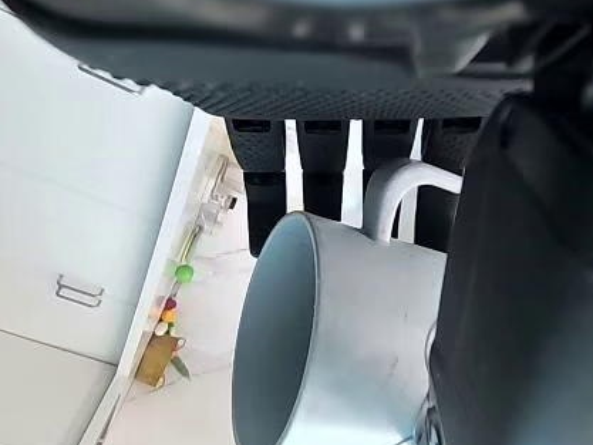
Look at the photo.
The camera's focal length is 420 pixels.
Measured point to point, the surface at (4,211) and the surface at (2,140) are 24 centimetres apart.
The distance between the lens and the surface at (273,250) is 14 centimetres.
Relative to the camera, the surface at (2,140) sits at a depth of 114 centimetres.
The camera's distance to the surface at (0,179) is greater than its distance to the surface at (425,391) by 112 centimetres.
